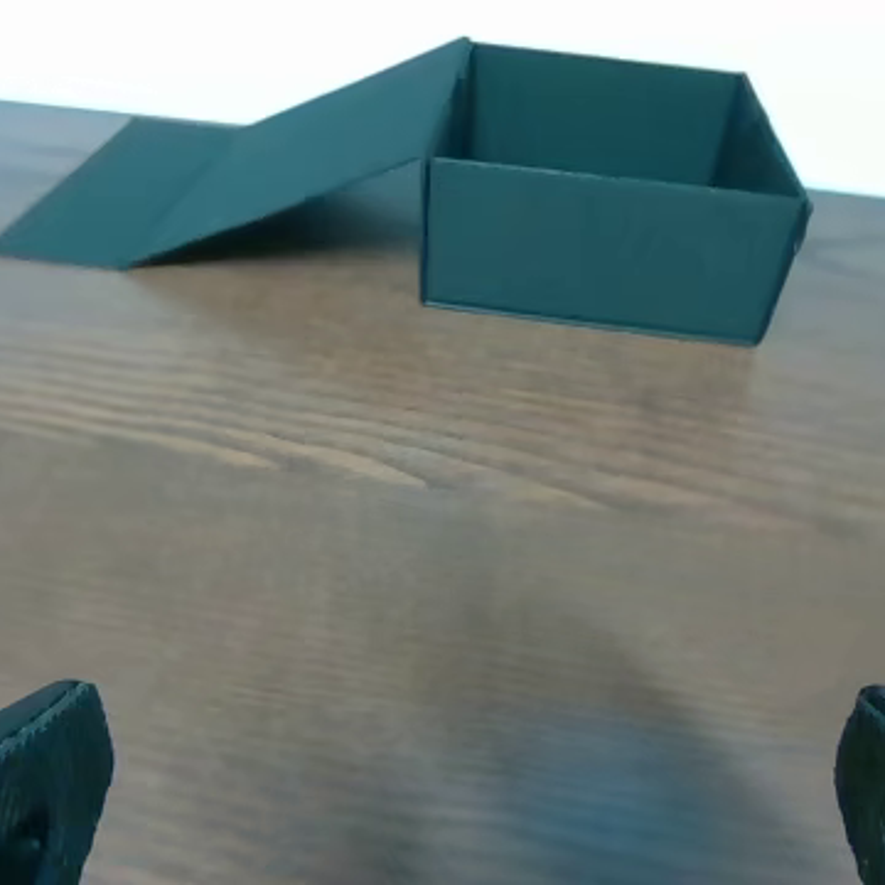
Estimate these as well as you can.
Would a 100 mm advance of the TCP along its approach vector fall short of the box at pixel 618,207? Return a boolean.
True

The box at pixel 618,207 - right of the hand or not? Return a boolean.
True

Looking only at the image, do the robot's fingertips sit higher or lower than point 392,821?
Higher

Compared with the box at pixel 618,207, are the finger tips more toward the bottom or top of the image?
Bottom

